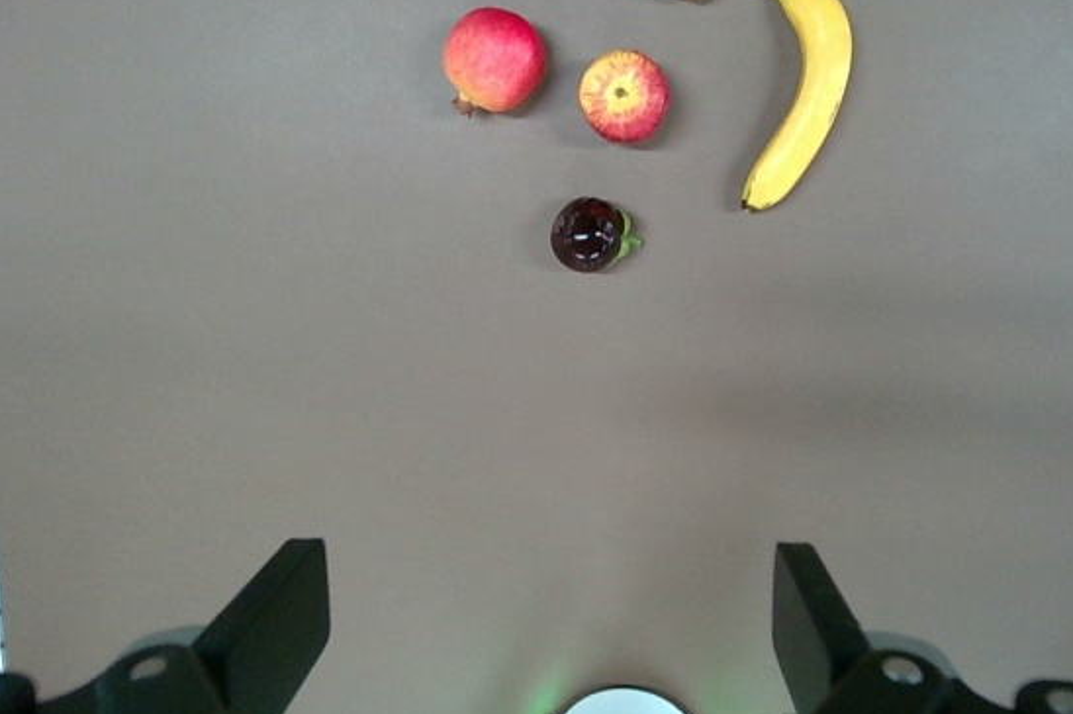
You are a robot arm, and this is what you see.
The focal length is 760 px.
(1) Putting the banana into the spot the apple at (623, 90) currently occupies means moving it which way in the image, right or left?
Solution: left
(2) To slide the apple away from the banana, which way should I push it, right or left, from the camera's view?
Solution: left
